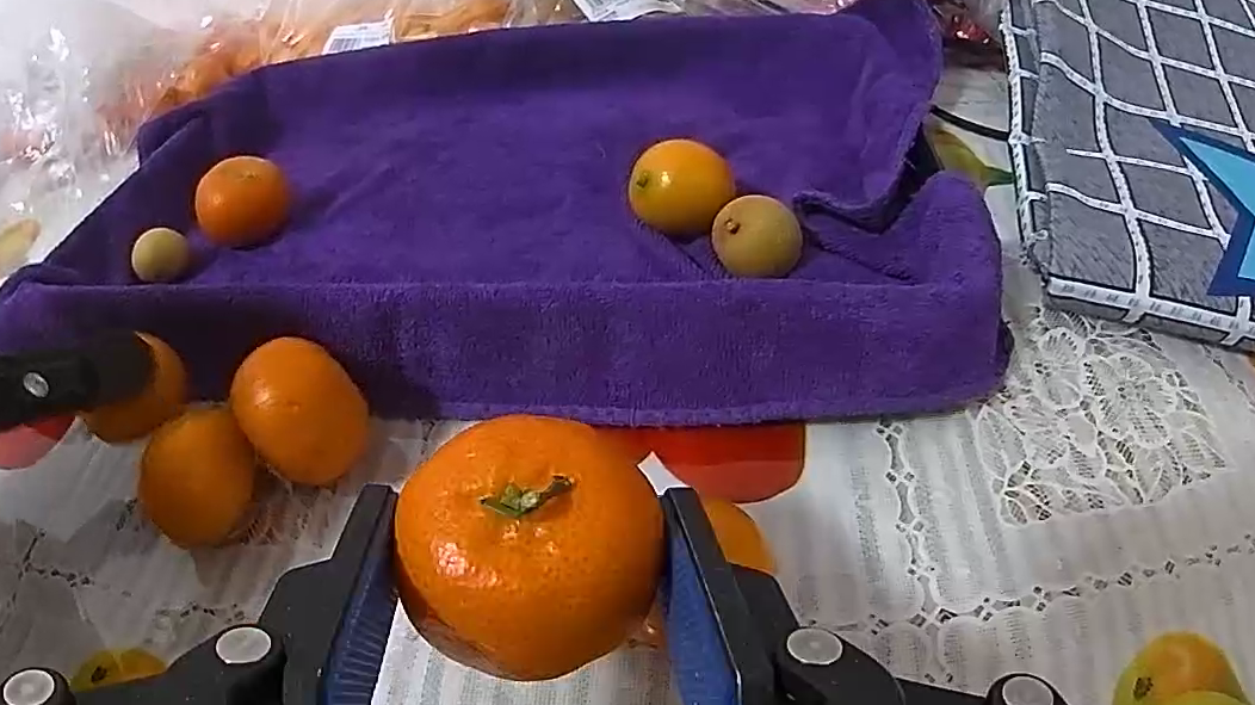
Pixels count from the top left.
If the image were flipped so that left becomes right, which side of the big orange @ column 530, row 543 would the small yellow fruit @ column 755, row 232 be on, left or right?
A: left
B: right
A: left
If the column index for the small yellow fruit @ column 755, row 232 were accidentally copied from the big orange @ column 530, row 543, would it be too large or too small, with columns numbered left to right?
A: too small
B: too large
A: too small
